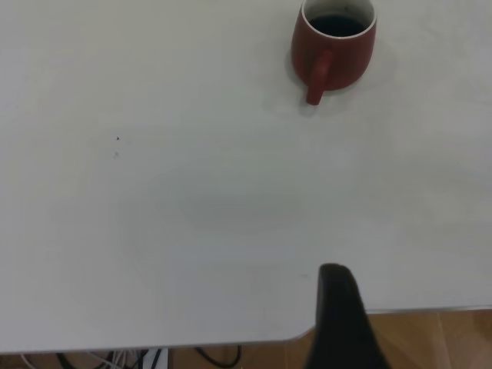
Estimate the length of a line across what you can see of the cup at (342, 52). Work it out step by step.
Physical size ≈ 9.4 cm
Edges: (290, 52), (372, 52)
Size in pixels = 372 − 290 = 82 px
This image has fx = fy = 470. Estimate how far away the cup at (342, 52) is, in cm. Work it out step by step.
Distance from the camera = focal length × physical size / size in pixels = 470 × 9.4 / 82 = 53.9 cm
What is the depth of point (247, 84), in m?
0.581
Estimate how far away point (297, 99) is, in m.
0.572
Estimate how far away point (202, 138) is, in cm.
55.0
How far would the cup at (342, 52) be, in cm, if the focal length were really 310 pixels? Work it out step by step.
Distance from the camera = focal length × physical size / size in pixels = 310 × 9.4 / 82 = 35.5 cm
